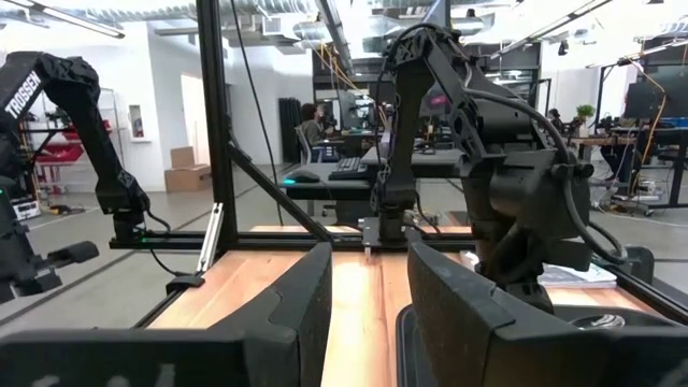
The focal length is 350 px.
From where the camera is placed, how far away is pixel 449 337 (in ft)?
0.247

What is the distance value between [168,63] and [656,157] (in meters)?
6.485

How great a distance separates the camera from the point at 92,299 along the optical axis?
7.805 ft

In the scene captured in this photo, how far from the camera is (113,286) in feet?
8.399

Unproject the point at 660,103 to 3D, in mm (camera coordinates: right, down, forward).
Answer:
(3549, -1017, 3841)

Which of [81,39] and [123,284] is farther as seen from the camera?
[81,39]

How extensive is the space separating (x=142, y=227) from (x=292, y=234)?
353 mm

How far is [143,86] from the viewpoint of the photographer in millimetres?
4916

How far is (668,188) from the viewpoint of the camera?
3939 millimetres

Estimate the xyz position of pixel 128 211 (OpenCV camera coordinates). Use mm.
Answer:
(-474, 36, 768)

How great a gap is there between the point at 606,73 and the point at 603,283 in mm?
5618

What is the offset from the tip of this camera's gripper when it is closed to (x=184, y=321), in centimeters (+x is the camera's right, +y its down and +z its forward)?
(-23.8, 16.5, 39.2)

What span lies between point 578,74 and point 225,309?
241.66 inches

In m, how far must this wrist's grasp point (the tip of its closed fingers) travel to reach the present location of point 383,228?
0.658

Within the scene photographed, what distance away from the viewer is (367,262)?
0.721m

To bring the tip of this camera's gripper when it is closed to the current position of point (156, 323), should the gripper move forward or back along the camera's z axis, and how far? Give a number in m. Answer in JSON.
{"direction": "forward", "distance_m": 0.382}

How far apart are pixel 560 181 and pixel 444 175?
0.986 metres

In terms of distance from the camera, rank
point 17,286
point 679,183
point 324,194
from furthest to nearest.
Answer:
point 679,183
point 324,194
point 17,286

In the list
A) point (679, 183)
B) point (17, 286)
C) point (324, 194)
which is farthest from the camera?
point (679, 183)

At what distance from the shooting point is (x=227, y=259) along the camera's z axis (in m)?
0.731

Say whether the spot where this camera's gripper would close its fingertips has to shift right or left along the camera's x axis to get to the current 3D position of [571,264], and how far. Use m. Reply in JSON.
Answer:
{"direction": "right", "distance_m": 0.232}

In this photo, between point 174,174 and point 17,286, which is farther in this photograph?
point 174,174

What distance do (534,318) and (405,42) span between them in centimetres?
54.3

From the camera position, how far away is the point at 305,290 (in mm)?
73

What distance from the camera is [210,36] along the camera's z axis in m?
0.702

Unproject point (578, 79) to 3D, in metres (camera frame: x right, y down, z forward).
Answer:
(3.480, -1.704, 5.065)
